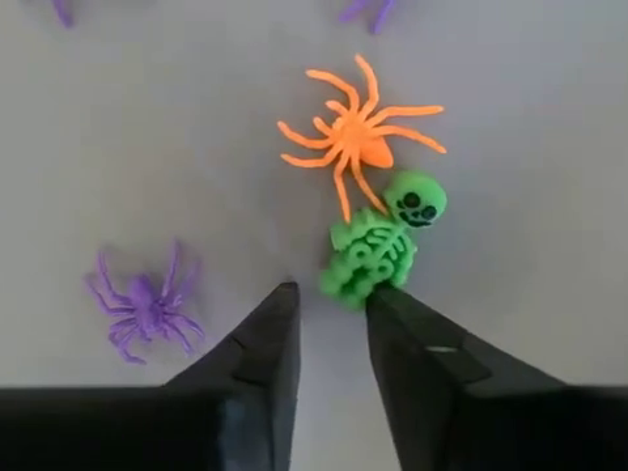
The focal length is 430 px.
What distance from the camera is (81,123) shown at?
8.2cm

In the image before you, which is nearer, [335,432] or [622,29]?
[622,29]

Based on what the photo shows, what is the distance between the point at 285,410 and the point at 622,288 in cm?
8.7

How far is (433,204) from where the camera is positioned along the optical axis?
9.3 centimetres

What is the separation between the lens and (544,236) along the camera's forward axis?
9.9 cm

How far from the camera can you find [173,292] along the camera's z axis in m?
0.095

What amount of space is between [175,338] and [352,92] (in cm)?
6.8

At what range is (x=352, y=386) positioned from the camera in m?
0.107

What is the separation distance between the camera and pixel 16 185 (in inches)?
3.30

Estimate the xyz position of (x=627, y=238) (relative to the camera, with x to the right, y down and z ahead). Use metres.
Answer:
(0.071, 0.001, 0.101)

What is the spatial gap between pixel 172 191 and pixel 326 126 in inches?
1.38

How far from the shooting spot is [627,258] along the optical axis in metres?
0.103

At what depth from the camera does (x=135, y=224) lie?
89mm

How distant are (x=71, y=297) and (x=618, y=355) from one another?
0.437 ft

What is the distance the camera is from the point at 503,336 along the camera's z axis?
0.107 m

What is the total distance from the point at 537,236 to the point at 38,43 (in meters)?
0.111

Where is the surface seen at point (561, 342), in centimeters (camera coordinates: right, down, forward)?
(6.1, 2.6, 10.9)

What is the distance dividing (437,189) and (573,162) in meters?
0.030

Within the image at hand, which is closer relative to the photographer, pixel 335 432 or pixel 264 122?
pixel 264 122

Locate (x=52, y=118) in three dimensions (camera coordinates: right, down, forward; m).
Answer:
(-0.052, -0.023, 0.081)
